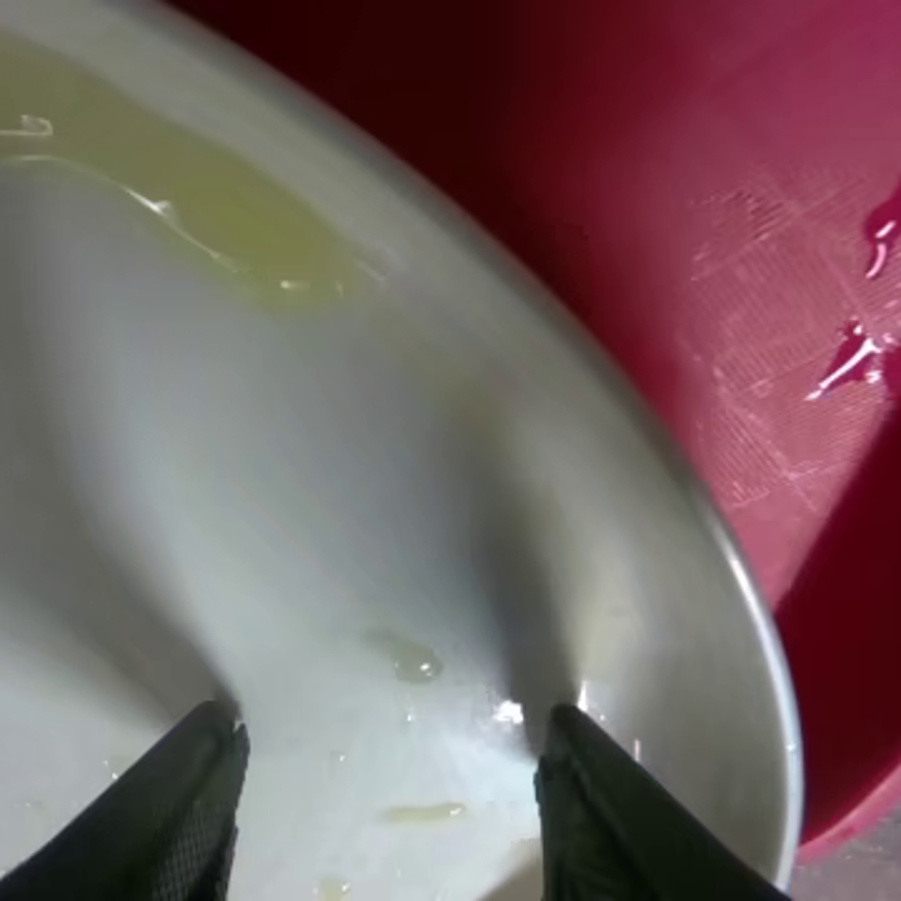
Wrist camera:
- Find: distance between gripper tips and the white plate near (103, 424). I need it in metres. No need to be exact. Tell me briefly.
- Around 0.05 m to the white plate.
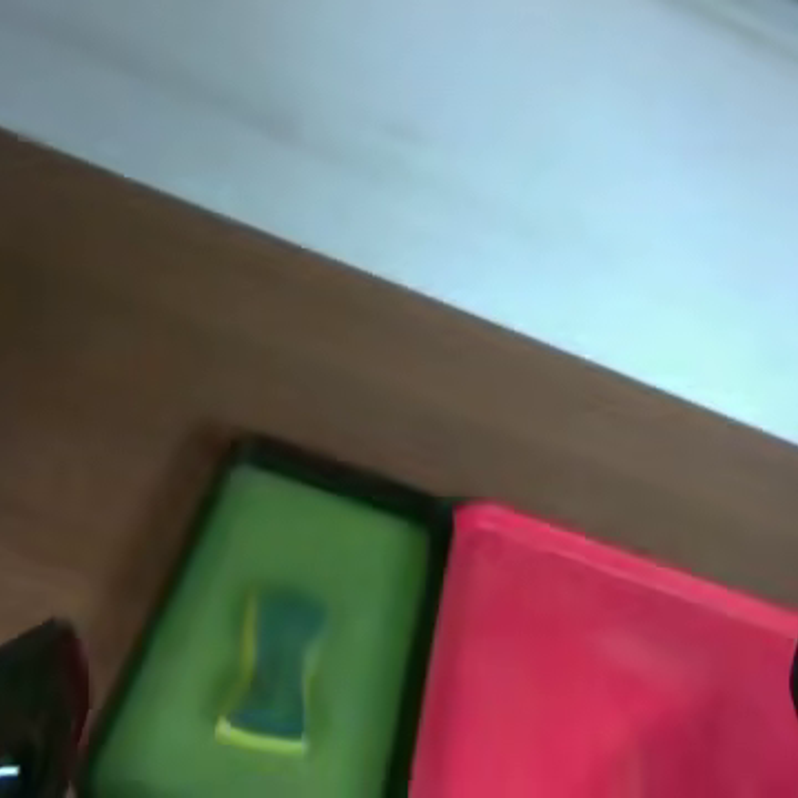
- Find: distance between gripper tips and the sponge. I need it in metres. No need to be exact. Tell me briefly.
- Around 0.41 m to the sponge.
